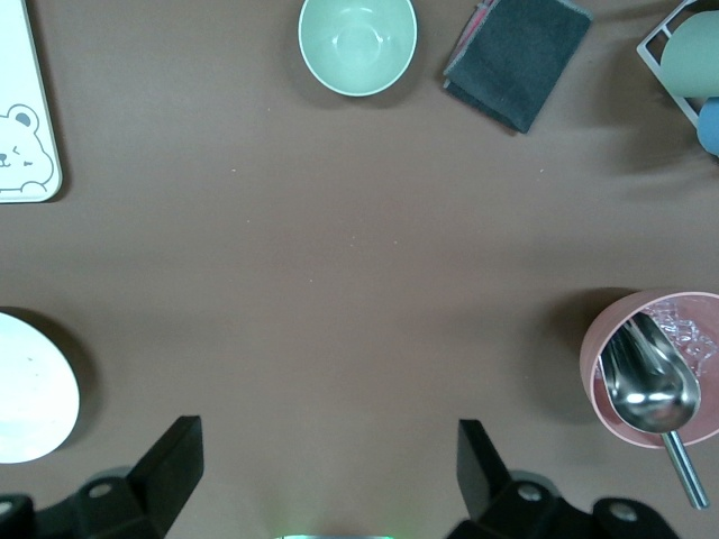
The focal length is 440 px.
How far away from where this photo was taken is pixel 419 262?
1.776 feet

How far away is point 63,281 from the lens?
549 millimetres

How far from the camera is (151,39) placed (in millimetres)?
477

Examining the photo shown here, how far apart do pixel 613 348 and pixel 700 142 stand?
0.826 ft

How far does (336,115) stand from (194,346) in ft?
1.134

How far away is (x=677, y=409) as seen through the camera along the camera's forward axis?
19.44 inches

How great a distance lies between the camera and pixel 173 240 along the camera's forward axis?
535mm

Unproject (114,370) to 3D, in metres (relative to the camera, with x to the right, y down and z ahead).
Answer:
(-0.335, 0.133, 0.582)

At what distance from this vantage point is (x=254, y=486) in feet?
2.066

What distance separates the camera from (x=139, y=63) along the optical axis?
0.484 meters

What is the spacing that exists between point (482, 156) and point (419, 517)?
521 millimetres

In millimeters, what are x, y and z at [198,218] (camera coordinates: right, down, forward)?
(-200, -64, 528)

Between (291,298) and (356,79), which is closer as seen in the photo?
(356,79)

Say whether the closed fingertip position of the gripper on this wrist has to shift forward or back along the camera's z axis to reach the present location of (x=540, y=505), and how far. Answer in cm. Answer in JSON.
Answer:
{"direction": "back", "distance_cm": 6.4}

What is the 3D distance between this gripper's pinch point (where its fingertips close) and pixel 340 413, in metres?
0.455

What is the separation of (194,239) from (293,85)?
21.9cm

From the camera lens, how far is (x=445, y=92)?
19.32 inches

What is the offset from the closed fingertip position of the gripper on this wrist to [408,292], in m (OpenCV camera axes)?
(0.069, -0.033, 0.388)

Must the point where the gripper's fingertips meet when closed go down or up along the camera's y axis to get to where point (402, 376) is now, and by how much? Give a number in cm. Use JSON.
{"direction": "down", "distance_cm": 8.1}

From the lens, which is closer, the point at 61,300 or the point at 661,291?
the point at 661,291

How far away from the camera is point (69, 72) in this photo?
486 millimetres

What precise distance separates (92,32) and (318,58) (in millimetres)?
256

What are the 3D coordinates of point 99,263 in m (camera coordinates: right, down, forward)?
(-0.331, -0.010, 0.543)

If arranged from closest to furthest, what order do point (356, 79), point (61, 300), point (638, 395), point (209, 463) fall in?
point (356, 79) → point (638, 395) → point (61, 300) → point (209, 463)

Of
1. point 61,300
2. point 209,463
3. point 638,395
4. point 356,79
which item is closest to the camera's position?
point 356,79

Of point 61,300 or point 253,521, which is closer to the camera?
point 61,300

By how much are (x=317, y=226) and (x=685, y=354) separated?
49.0 centimetres
